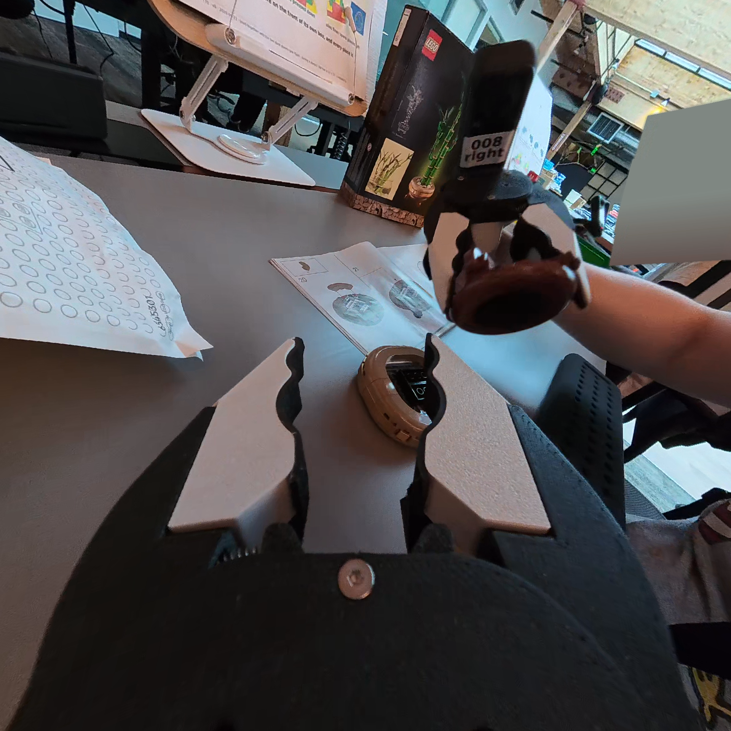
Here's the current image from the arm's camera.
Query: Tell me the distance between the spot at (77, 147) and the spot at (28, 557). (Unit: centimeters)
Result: ~39.0 centimeters
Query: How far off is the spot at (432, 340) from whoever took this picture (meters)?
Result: ~0.126 meters
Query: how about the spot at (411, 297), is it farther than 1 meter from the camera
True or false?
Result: false
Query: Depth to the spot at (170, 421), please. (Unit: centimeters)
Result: ~17.7 centimeters
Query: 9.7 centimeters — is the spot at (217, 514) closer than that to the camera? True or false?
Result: true
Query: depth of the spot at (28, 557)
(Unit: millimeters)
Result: ~120 millimeters
